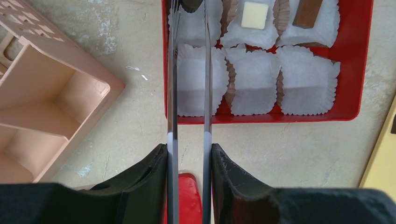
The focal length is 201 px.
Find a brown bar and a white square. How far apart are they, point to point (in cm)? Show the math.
Brown bar: at (309, 13), depth ≈ 22.7 cm
White square: at (254, 15), depth ≈ 22.7 cm
Gap in the image plane ≈ 6.3 cm
Depth gap = 22.7 − 22.7 = 0.0 cm
Straight-line distance = √(gap in the image plane² + depth gap²) = √(6.3² + 0.0²) = 6.3 cm
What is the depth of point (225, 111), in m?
0.251
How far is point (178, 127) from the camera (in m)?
0.271
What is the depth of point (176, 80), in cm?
14.6
